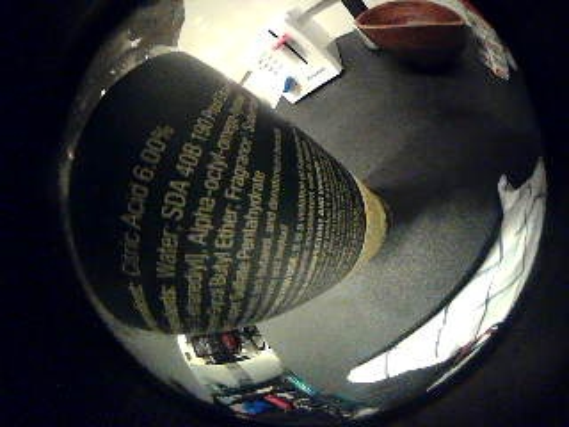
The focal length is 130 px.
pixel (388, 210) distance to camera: 4.9 inches
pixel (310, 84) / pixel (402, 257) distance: 13.8 inches
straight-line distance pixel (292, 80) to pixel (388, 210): 12.1 inches
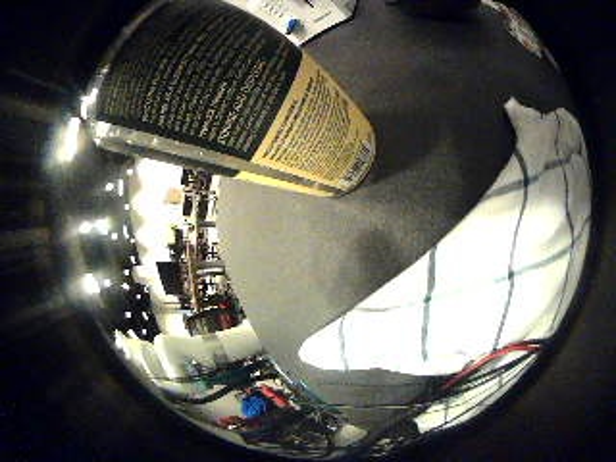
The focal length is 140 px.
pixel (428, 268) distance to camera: 2.5 inches
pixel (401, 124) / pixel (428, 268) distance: 4.1 inches
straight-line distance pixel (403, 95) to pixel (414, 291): 5.9 inches
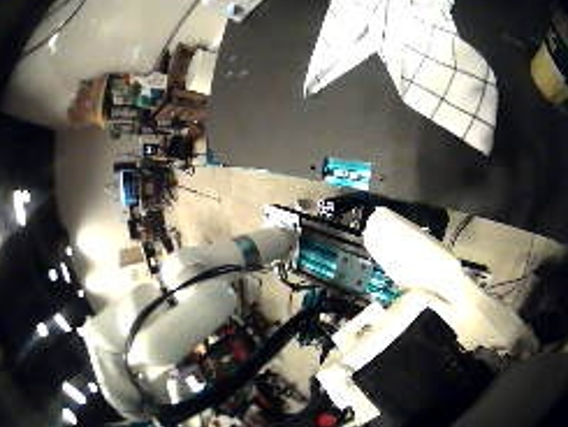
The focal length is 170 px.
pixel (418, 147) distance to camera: 8.1 inches
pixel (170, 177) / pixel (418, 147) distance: 172.4 inches
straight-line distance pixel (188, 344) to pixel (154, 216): 208.6 inches
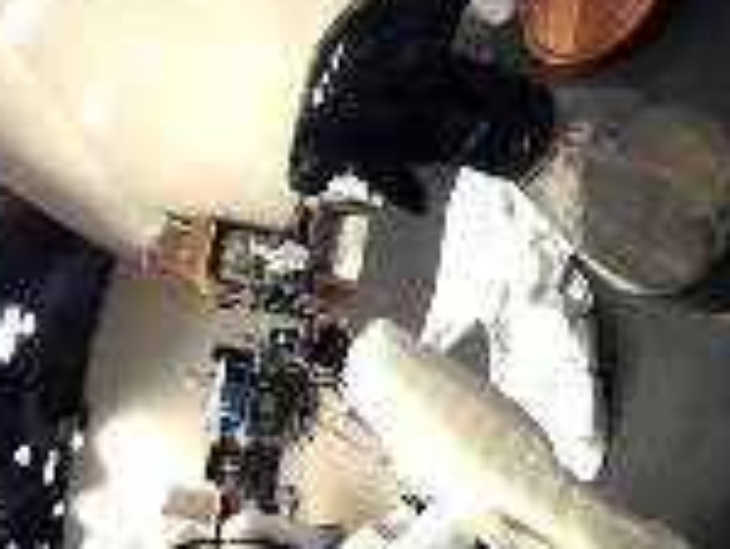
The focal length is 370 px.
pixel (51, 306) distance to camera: 156.7 inches
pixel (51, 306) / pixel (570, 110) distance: 227.3 inches
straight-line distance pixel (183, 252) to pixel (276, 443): 141.9 inches
